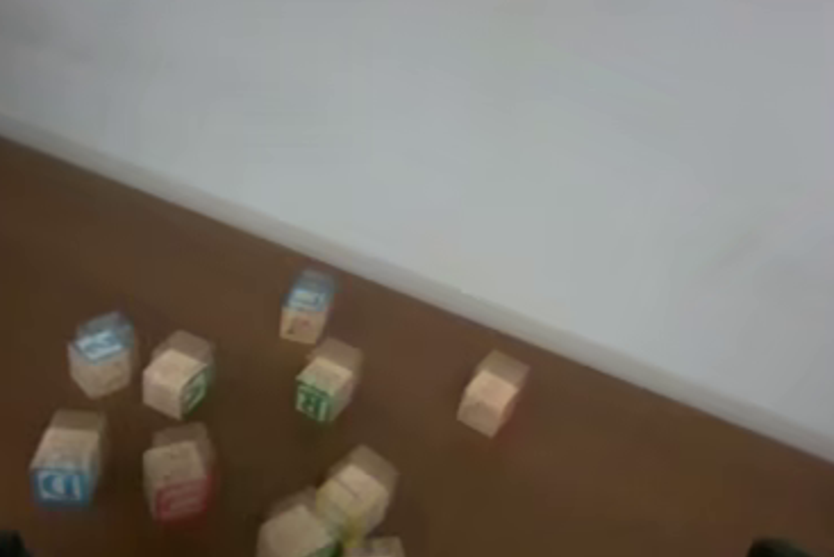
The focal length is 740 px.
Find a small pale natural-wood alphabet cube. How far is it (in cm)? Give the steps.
Pixel: (178, 371)
Edge pixels: (154, 361), (207, 388)
Apparent size = √((207 − 154)² + (388 − 361)²) = 59 px
Actual size ≈ 3.9 cm
Depth = focal length × actual size ÷ apparent size = 740 × 3.9 ÷ 59 = 48.9 cm
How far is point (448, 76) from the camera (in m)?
0.570
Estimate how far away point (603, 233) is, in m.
0.573
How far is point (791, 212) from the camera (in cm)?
50.9
